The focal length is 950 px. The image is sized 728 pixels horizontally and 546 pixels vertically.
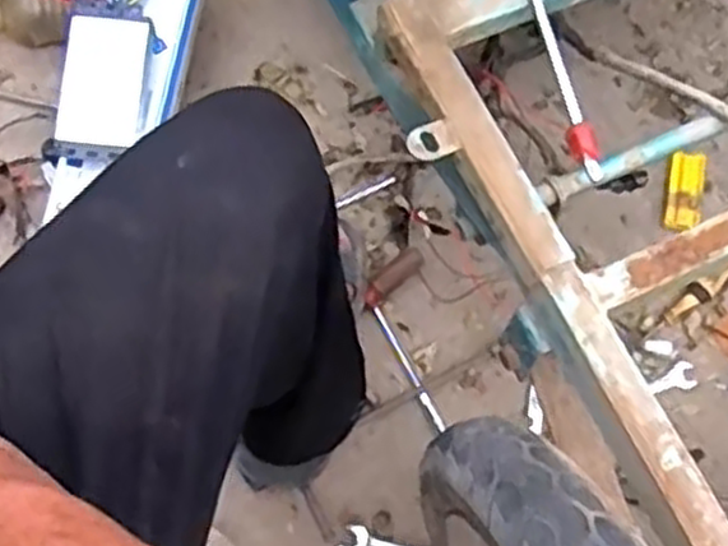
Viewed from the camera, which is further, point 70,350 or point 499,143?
point 499,143

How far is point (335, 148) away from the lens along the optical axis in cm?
112.2

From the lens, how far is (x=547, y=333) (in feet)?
2.33

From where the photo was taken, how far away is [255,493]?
0.96 meters

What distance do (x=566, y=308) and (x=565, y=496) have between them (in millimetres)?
146

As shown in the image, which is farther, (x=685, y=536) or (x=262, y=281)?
(x=685, y=536)

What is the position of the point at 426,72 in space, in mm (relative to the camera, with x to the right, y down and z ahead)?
(50, -164, 762)

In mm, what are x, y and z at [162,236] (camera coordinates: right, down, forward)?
(-102, -19, 477)

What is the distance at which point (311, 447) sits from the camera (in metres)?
0.91

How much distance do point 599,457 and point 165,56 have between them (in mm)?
642

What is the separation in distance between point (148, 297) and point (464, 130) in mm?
351

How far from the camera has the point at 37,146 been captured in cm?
111.6

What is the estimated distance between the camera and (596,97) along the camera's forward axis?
119.0cm

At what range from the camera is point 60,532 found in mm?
293

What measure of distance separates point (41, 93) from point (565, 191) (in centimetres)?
67.9

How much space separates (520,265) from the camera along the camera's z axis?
71.4 centimetres

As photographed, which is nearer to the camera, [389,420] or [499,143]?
[499,143]

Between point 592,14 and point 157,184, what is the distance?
871 mm

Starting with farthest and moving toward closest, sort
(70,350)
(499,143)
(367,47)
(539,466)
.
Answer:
(367,47) > (499,143) > (539,466) > (70,350)

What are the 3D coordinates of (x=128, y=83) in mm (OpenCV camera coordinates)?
(-268, -216, 1055)

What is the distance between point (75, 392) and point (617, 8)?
979 millimetres

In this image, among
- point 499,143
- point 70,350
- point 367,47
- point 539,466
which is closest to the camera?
point 70,350

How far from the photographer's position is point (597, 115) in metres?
1.19
